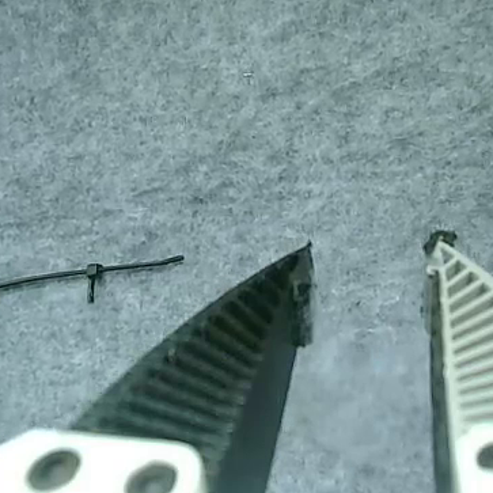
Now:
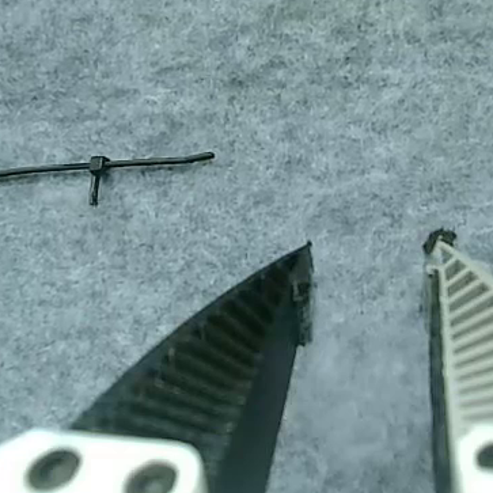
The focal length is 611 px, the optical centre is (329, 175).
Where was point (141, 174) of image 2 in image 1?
[128, 275]
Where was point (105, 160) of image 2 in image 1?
[98, 266]
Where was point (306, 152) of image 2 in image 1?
[253, 251]
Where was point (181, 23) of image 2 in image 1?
[153, 157]
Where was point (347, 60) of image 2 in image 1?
[280, 179]
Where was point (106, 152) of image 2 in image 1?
[99, 260]
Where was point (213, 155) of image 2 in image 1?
[183, 257]
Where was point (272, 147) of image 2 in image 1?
[228, 248]
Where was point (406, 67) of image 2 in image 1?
[325, 181]
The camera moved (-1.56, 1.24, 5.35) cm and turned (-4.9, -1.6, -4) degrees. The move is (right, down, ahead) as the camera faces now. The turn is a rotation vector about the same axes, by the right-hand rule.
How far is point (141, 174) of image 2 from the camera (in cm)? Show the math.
Same point in image 1: (128, 275)
Lens distortion: small
Without the rotation = (128, 275) rotated by (4.9, 1.6, 4) degrees = (144, 208)
Disparity in y = 208 - 174 = 34 px
Pixels from centre = 208 - 175 = 33 px
Depth = (focal length * move down - pixels from centre * move ahead) / disparity = (611 * 1.24 - 33 * 5.35) / 34 = (757.64 - 176.55) / 34 = 581.09 / 34 = 17.1 cm
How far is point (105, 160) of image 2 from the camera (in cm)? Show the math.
Same point in image 1: (98, 266)
Lens distortion: small
Without the rotation = (98, 266) rotated by (4.9, 1.6, 4) degrees = (115, 197)
Disparity in y = 197 - 160 = 37 px
Pixels from centre = 197 - 175 = 22 px
Depth = (focal length * move down - pixels from centre * move ahead) / disparity = (611 * 1.24 - 22 * 5.35) / 37 = (757.64 - 117.7) / 37 = 639.94 / 37 = 17.3 cm
